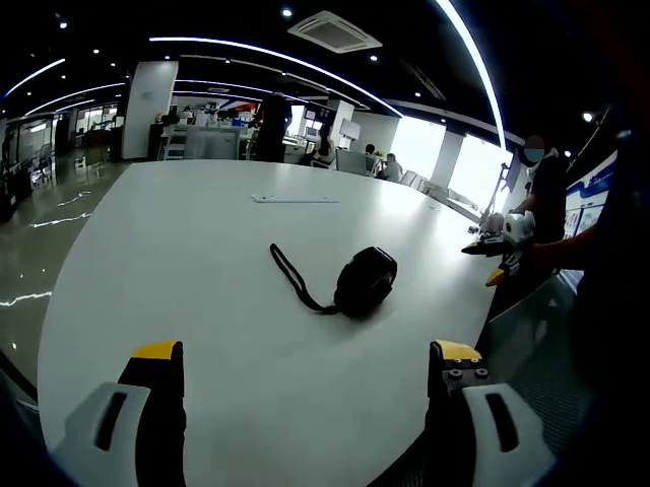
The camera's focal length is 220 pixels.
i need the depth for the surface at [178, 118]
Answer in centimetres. About 240.7 centimetres.
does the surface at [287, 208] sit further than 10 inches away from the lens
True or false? True
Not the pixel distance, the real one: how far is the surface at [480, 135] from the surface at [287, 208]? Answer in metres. The distance is about 5.598 metres.
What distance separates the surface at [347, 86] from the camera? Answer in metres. 4.774 metres, roughly.
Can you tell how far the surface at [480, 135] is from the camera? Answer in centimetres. About 345.1 centimetres.
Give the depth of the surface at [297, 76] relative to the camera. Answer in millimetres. 4392 millimetres, roughly.
